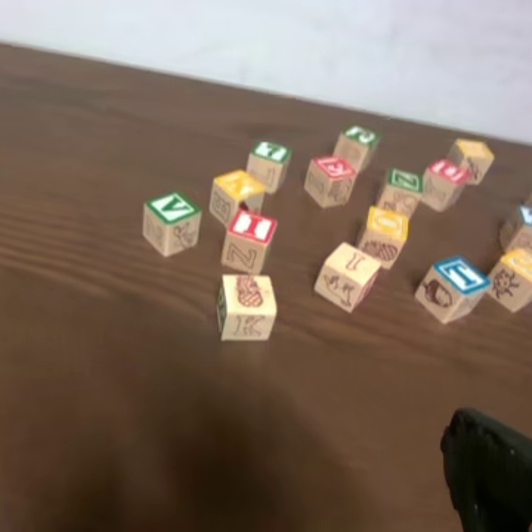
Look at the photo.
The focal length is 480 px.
Someone told to hand over the right one of the block located at (350, 268) and the cube located at (173, 215), as seen in this photo, gives the block located at (350, 268). Was that wrong?
A. no B. yes
A
To give the cube located at (173, 215) more sideways clearance from the block located at (350, 268), which way should the cube located at (173, 215) be slid in the image, right or left?
A. left B. right
A
